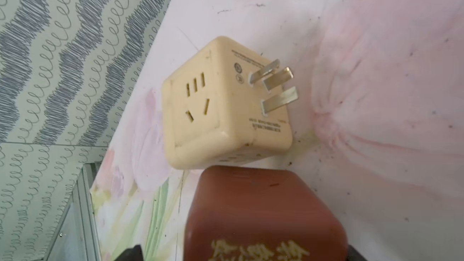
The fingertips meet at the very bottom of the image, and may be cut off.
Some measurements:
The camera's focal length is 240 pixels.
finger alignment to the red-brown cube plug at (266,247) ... right by 1 centimeter, up by 2 centimeters
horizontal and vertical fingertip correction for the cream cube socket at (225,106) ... left by 1 centimeter, up by 4 centimeters
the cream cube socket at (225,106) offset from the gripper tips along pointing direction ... 4 centimeters
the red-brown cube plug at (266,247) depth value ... 7 centimeters
